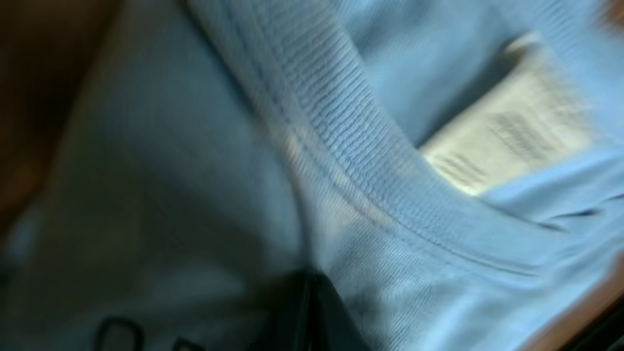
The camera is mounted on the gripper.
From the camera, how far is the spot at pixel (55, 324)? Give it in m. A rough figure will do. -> 0.07
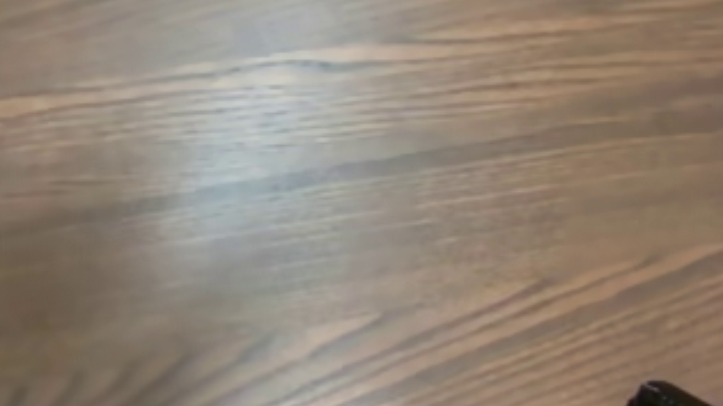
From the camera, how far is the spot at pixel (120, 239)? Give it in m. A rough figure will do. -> 0.42
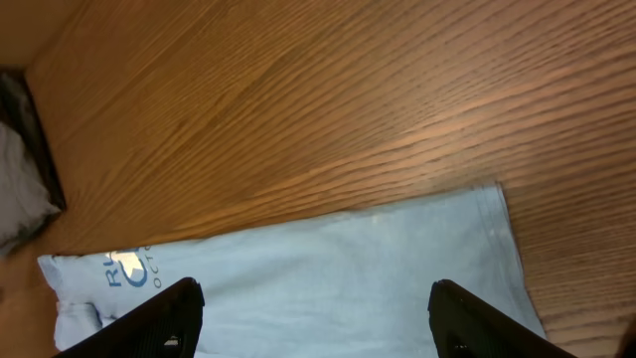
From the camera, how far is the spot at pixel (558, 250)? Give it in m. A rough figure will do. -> 0.23
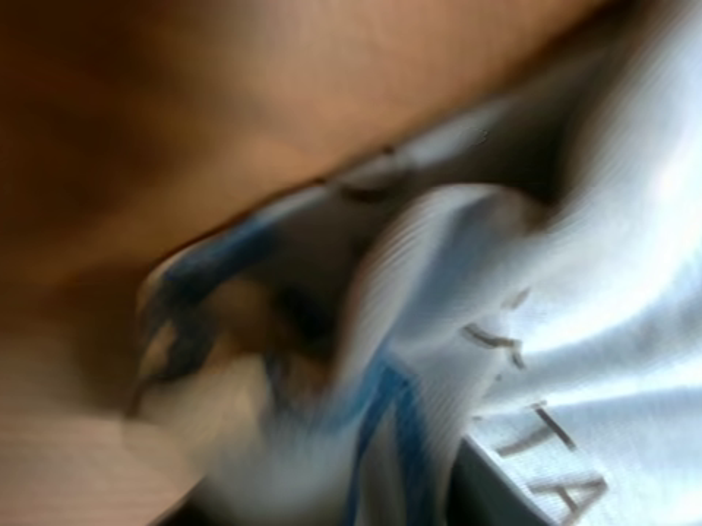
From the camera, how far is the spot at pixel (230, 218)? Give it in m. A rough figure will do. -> 0.08
